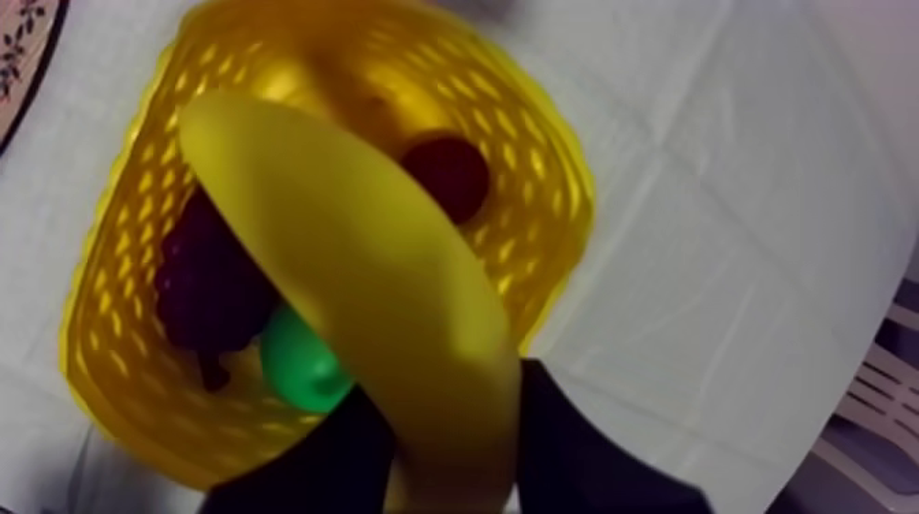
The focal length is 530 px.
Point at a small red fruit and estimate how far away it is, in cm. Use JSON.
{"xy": [446, 172], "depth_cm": 25.5}
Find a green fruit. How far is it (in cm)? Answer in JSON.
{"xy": [304, 364], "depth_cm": 23.6}
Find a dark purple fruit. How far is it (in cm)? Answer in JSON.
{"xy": [205, 287], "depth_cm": 21.6}
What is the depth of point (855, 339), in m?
0.498
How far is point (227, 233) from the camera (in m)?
0.217
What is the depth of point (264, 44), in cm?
20.6
